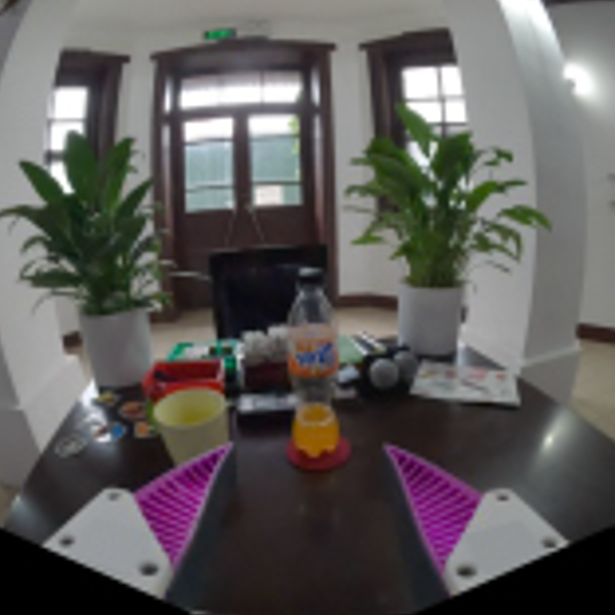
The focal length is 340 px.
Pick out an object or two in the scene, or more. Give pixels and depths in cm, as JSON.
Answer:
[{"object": "double door", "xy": [246, 159], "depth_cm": 327.6}, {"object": "dark table", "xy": [297, 553], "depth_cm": 27.0}, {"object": "bottle", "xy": [317, 380], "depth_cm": 37.8}]

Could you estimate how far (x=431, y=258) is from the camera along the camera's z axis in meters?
0.688

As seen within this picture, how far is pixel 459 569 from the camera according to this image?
2.27 inches

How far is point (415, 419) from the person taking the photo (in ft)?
1.606

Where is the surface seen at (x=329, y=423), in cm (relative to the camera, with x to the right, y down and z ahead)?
(2.7, 14.4, 41.0)

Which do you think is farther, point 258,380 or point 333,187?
point 333,187

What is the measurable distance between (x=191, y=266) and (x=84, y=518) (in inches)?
142.15

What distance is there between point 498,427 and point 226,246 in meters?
3.330

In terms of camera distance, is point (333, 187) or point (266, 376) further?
point (333, 187)

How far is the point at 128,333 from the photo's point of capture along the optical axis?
1.945ft

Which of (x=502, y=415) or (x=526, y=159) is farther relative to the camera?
(x=526, y=159)

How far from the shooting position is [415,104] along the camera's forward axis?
9.315ft

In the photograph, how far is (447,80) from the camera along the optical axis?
8.306 feet

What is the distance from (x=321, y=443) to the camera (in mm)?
410

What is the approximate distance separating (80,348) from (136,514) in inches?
129.34

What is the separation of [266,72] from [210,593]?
396.5 cm

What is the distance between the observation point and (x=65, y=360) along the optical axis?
4.210ft

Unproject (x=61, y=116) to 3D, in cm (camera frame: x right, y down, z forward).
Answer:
(-242.4, -190.5, 229.4)
